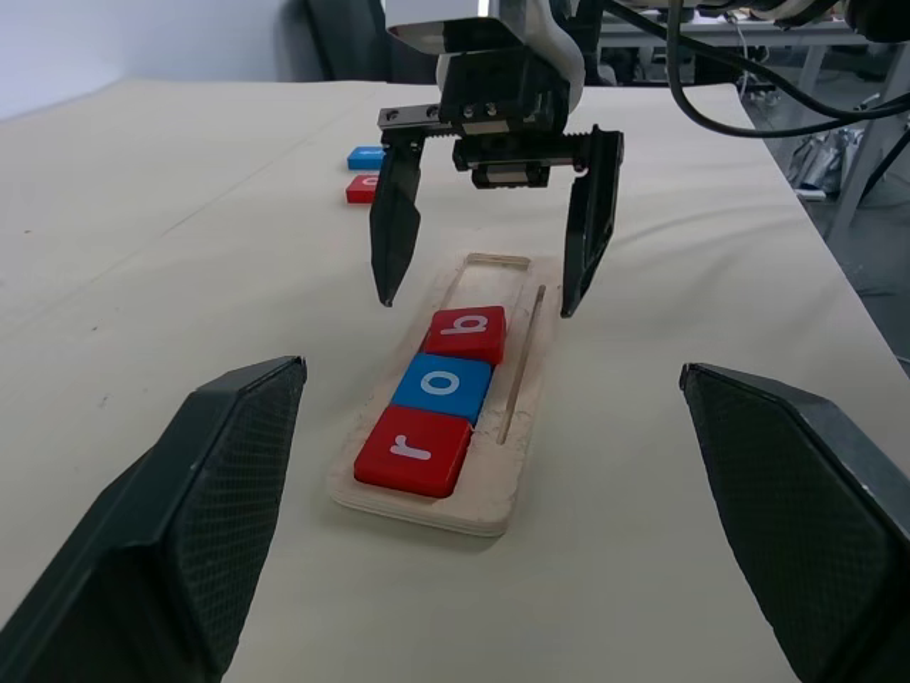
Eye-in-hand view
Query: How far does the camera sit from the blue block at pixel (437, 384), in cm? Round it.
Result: 20 cm.
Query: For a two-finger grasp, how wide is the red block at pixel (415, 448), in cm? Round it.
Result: 3 cm.
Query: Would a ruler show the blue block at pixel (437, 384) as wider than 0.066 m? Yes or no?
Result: No.
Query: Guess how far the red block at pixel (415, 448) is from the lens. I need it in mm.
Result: 172 mm.
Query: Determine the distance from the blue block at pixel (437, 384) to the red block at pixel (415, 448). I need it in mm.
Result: 31 mm.
